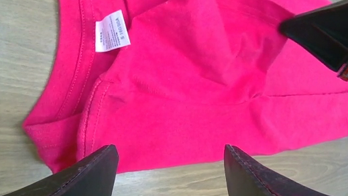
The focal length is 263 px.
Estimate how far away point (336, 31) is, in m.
0.248
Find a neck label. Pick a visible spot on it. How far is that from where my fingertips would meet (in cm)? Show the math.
Where the fingertips would meet: at (170, 150), depth ≈ 14.9 cm
Neck label: at (110, 31), depth ≈ 20.5 cm
Ahead = object depth - fingertip depth = 20.5 - 14.9 = 5.6 cm
Right of the fingertips ≈ -4.9 cm
Down from the fingertips ≈ -8.7 cm
Total distance = sqrt(ahead^2 + right^2 + down^2) = sqrt(5.6^2 + (-4.9)^2 + (-8.7)^2) = 11.4 cm
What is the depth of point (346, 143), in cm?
64.3
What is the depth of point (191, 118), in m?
0.283
